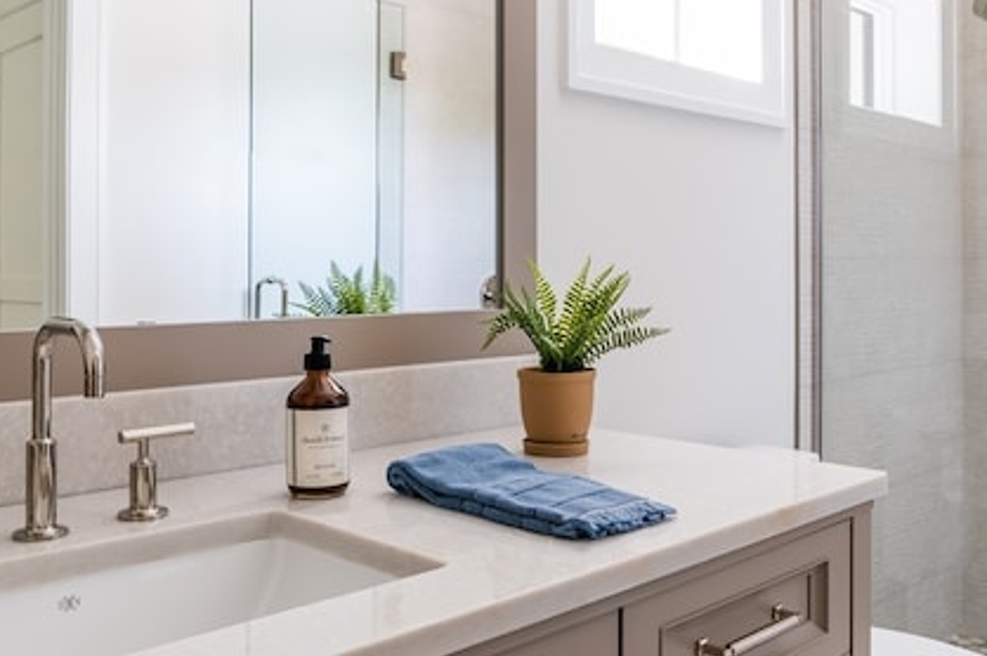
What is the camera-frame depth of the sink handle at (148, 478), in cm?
95.2
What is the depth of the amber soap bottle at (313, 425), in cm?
103.1
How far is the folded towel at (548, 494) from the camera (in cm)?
96.8
